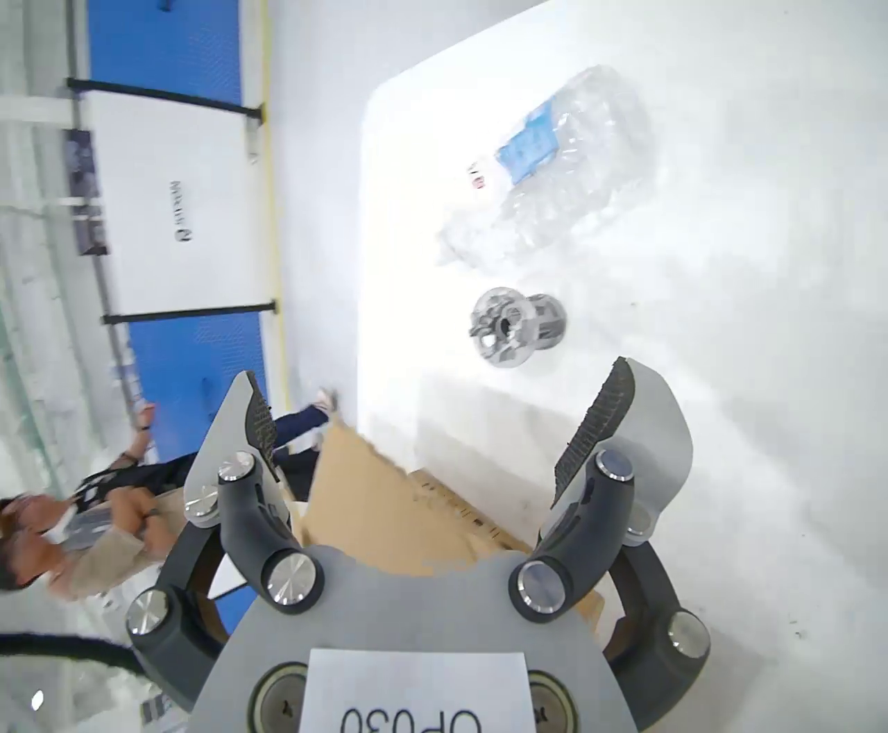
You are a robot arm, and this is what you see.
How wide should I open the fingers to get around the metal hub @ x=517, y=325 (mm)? 51 mm
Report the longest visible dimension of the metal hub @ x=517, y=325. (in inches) 2.9 in
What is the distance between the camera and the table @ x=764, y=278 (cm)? 15.5 cm
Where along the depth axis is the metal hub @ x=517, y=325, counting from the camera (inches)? 8.6 in
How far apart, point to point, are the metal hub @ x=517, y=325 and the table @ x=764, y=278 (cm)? 13.5 cm
